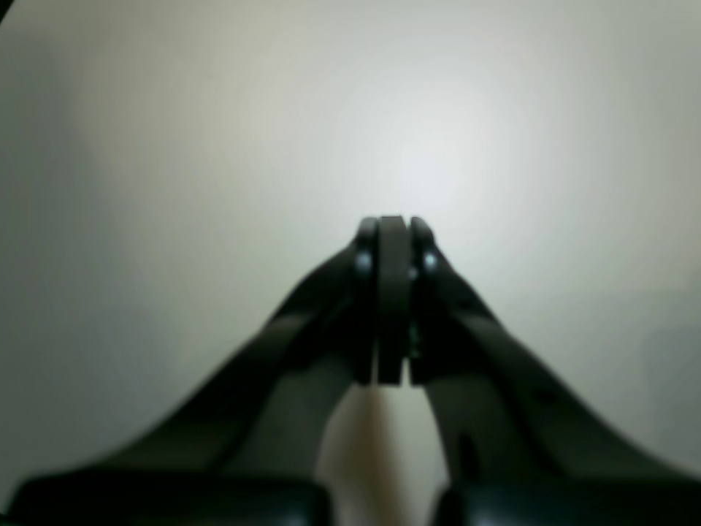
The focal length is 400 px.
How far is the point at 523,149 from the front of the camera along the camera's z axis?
185mm

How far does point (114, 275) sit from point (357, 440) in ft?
0.474

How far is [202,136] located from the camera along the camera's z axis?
0.219 metres

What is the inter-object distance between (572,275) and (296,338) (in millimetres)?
141

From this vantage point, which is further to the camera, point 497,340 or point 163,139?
point 163,139

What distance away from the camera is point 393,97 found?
20.5cm

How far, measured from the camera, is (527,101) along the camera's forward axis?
0.626ft

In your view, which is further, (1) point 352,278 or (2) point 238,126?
(2) point 238,126

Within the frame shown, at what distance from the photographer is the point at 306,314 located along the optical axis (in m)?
0.083

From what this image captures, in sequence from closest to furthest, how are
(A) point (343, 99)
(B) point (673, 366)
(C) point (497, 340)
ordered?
1. (C) point (497, 340)
2. (B) point (673, 366)
3. (A) point (343, 99)

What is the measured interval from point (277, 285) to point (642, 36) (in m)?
0.221

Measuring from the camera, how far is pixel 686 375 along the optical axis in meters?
0.148

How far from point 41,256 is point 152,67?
12.0 centimetres

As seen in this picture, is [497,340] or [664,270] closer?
[497,340]

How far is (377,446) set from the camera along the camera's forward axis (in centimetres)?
16.4

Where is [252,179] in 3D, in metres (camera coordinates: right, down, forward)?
(-0.049, -0.042, 0.208)

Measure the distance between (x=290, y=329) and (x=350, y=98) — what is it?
165 millimetres

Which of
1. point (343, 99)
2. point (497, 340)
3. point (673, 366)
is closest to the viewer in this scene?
point (497, 340)

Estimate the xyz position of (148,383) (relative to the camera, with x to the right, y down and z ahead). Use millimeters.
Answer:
(-92, 56, 190)

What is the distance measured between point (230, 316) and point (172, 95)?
0.132 m

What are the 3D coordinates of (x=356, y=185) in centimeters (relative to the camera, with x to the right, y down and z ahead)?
(0.4, -3.8, 19.6)

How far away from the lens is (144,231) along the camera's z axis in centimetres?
21.1

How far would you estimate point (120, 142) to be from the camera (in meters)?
0.228
